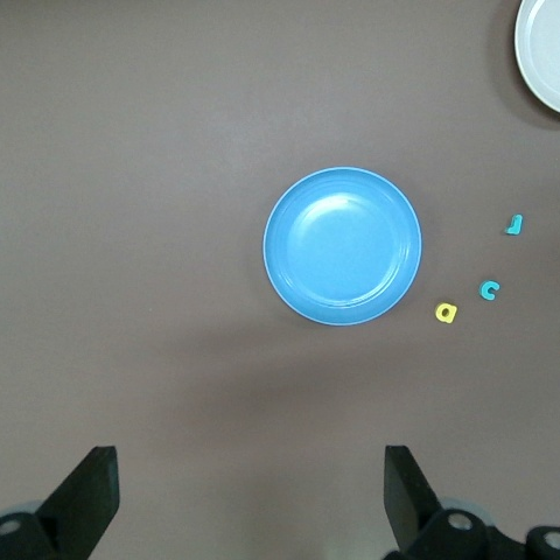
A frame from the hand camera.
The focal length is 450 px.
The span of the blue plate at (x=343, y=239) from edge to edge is 8 inches.
